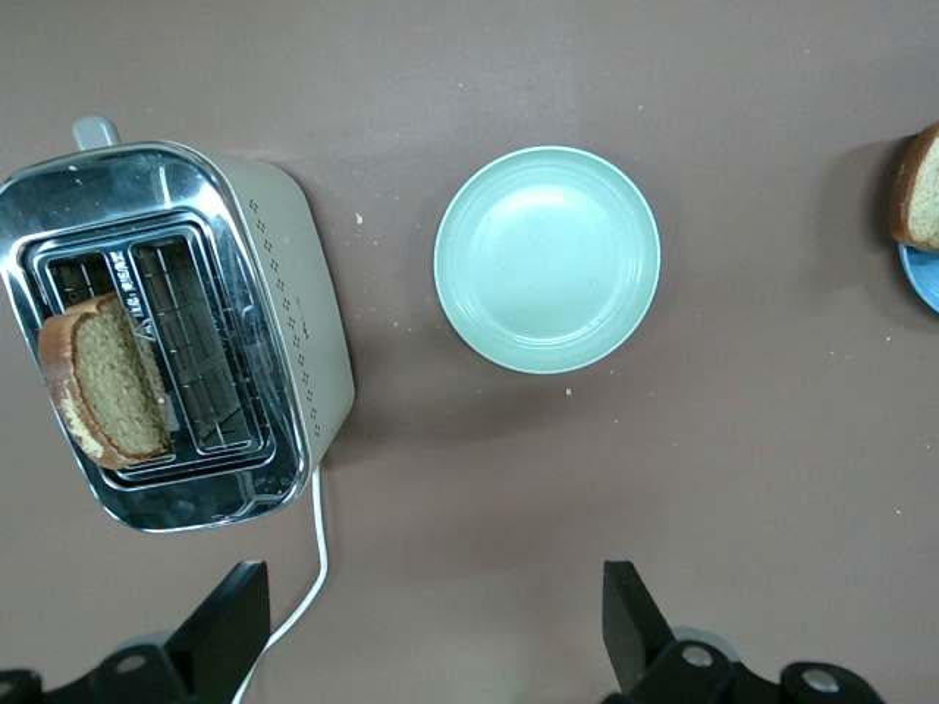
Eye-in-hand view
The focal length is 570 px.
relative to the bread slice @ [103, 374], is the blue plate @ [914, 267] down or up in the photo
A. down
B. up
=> B. up
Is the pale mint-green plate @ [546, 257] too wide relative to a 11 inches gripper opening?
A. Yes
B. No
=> B. No
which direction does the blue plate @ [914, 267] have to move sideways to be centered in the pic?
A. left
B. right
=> A. left
